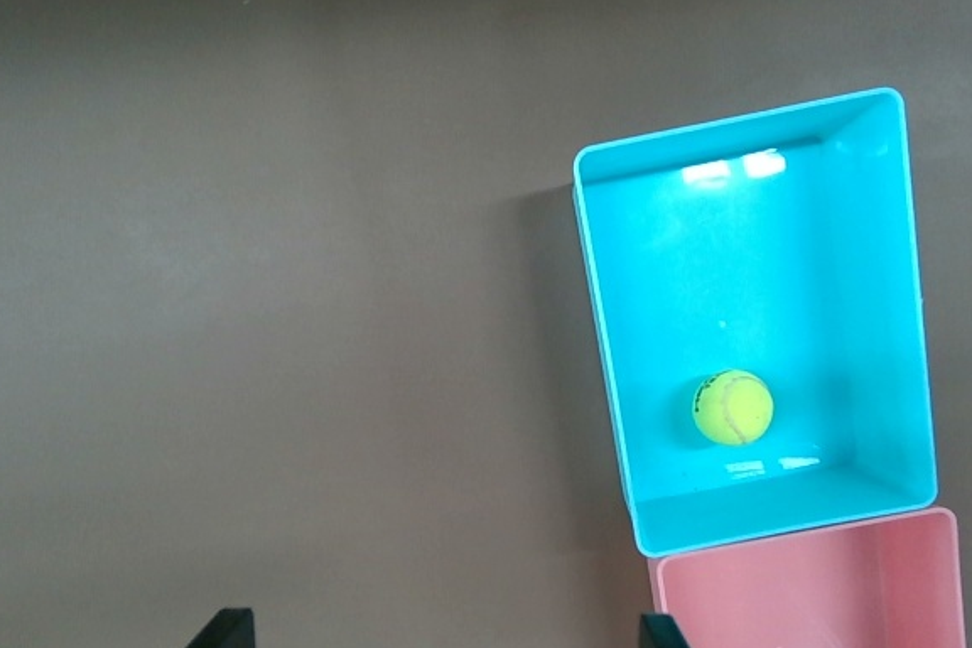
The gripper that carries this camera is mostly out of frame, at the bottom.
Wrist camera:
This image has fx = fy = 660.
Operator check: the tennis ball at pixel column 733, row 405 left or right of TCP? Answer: Should be right.
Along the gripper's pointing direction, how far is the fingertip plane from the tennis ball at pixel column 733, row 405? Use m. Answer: Estimated 0.379m.
